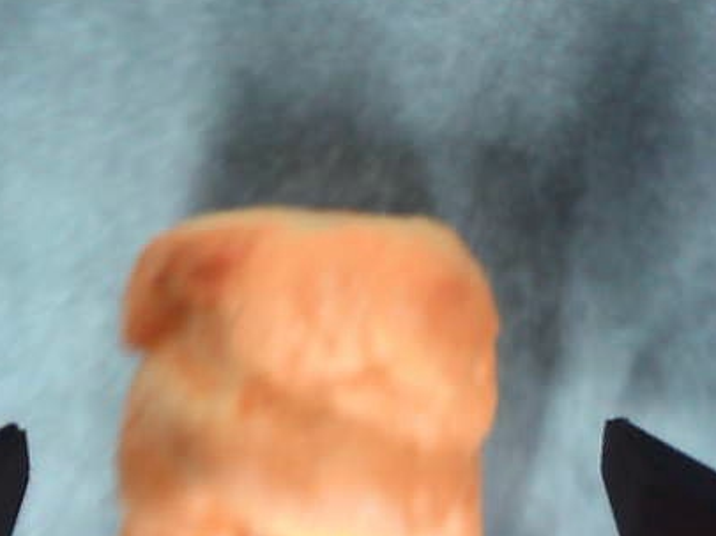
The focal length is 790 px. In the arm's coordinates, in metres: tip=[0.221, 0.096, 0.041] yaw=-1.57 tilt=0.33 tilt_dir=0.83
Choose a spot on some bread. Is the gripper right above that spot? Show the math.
Bread: pixel (310, 453)
Where the gripper would land: (321, 447)
Gap right in the image ~ 0.004 m
Gap up in the image ~ 0.008 m
Image right, in the arm's axes = (cos(yaw), sin(yaw)) = (cos(-1.57), sin(-1.57)) = (0.001, -1.000)
Image up, in the arm's axes = (-sin(yaw), cos(yaw)) = (1.000, 0.001)
Move = gap right * image right + gap up * image up = 0.004 * (0.001, -1.000) + 0.008 * (1.000, 0.001) = (0.008, -0.004) m
Goal = tip + move = (0.221, 0.096) + (0.008, -0.004) = (0.229, 0.092) m
Length of the move = sqrt(0.008**2 + (-0.004)**2) = 0.009 m
Lined up (within 0.02 m)? 0.009 < 0.02, so yes
